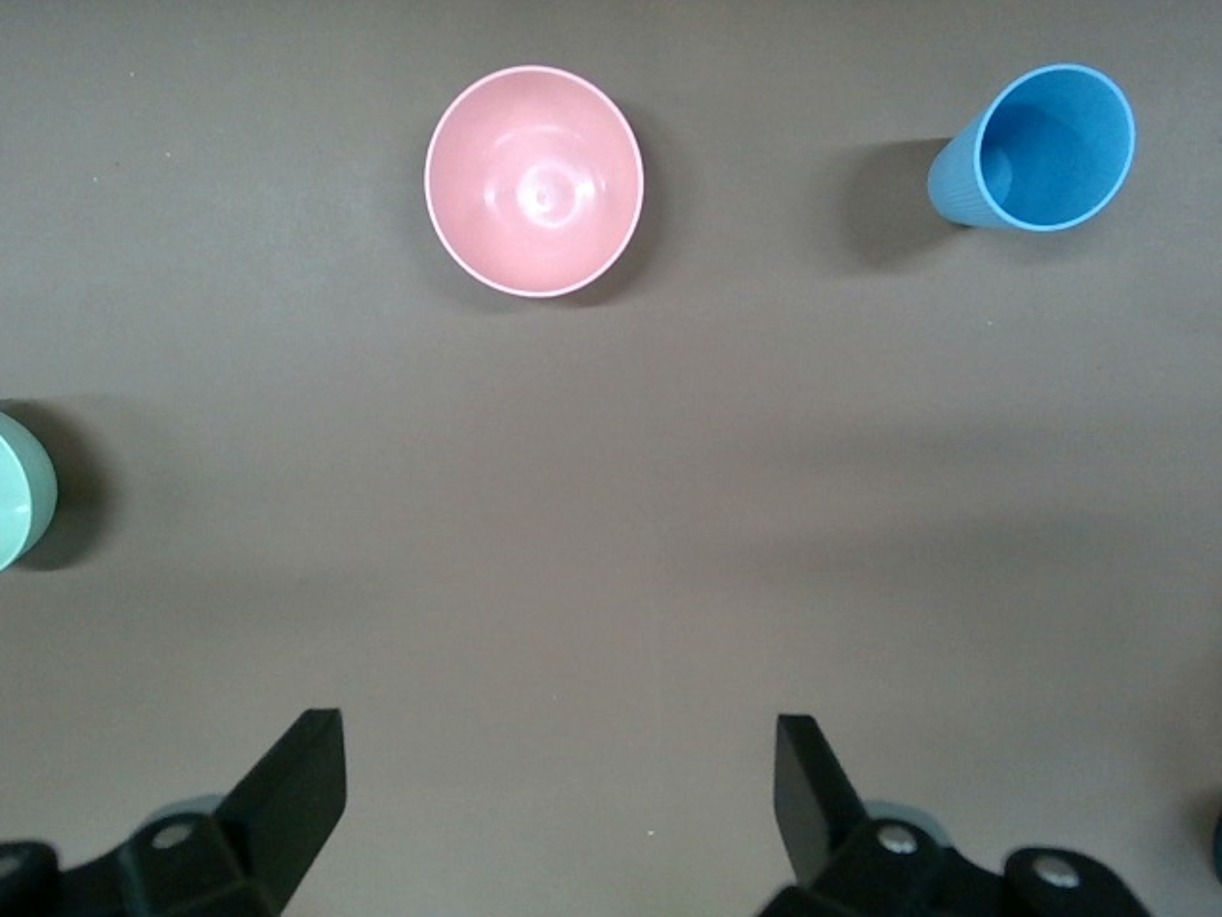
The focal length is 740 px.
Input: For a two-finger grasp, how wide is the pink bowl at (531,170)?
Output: 0.14 m
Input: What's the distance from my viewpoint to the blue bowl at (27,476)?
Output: 0.52 m
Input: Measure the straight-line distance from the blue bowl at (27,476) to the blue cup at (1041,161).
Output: 0.71 m
